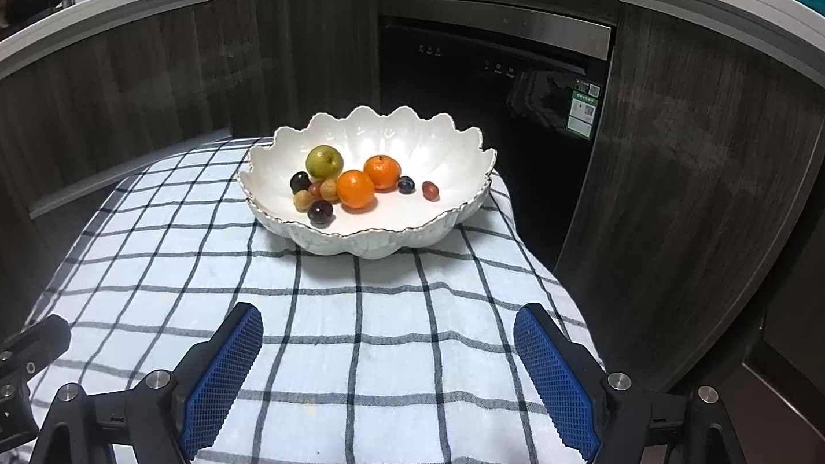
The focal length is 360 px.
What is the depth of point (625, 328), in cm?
49.3
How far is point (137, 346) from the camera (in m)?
0.25
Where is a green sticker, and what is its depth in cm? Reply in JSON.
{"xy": [585, 108], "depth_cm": 45.9}
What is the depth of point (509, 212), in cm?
41.4
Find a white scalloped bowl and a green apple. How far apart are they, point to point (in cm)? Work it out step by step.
White scalloped bowl: at (383, 243), depth ≈ 29.3 cm
Green apple: at (323, 159), depth ≈ 43.3 cm
Difference across the image ≈ 11.5 cm
Depth difference = 43.3 - 29.3 = 14.0 cm
Distance = sqrt(difference across the image^2 + depth difference^2) = sqrt(11.5^2 + 14.0^2) = 18.1 cm
